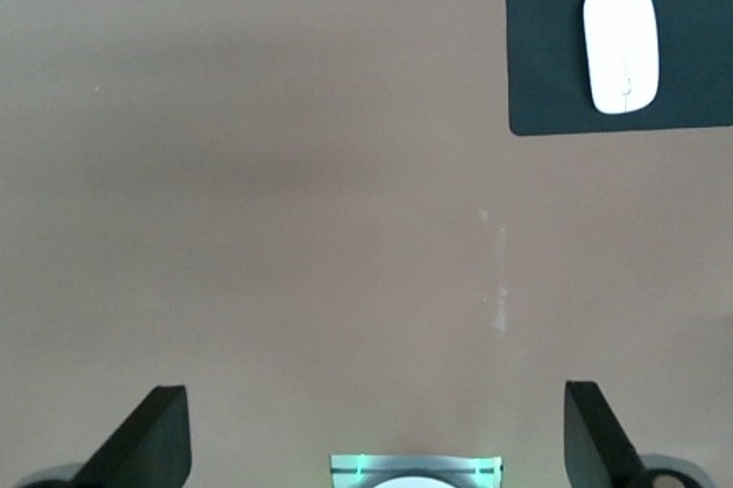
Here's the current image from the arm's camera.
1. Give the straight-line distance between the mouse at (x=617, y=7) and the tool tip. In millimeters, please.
439 millimeters.
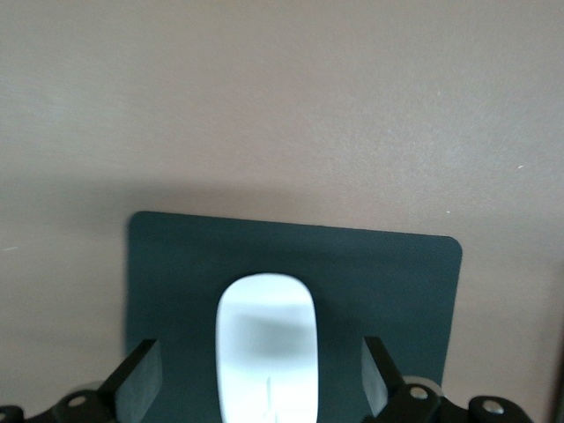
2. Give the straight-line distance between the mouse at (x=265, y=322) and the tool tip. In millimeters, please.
36 millimeters.
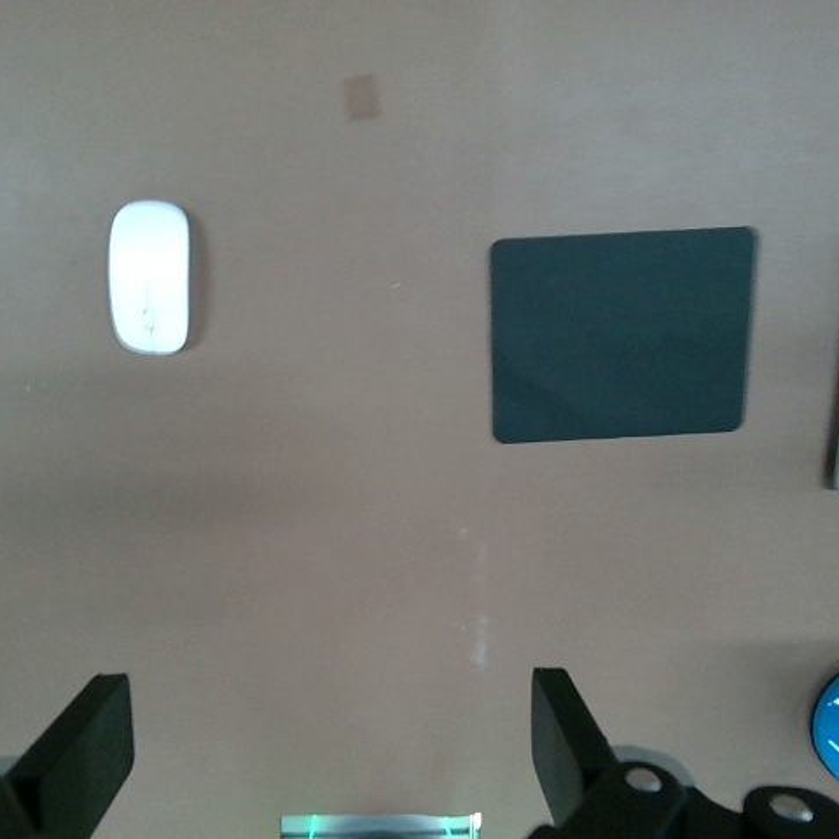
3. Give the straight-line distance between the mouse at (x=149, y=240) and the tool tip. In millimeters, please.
424 millimeters.
